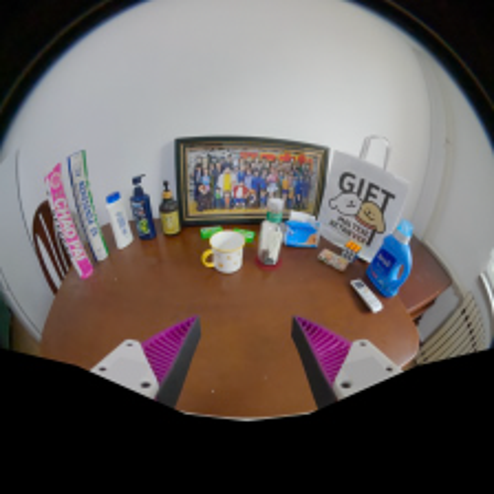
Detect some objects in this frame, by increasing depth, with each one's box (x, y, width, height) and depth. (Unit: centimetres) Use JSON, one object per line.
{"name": "blue detergent bottle", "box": [366, 221, 46, 77], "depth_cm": 44.8}
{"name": "clear glass bottle", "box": [258, 198, 26, 67], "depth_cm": 50.6}
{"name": "white remote control", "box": [351, 280, 31, 33], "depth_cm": 51.6}
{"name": "dark blue pump bottle", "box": [130, 174, 27, 66], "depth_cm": 55.5}
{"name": "white gift bag", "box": [318, 137, 90, 125], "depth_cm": 56.0}
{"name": "white bottle", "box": [106, 192, 29, 57], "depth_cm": 57.6}
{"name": "white mug", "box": [201, 232, 44, 41], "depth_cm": 57.6}
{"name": "blue tissue pack", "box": [284, 221, 36, 26], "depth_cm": 66.0}
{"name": "framed group photo", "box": [176, 137, 153, 88], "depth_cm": 68.0}

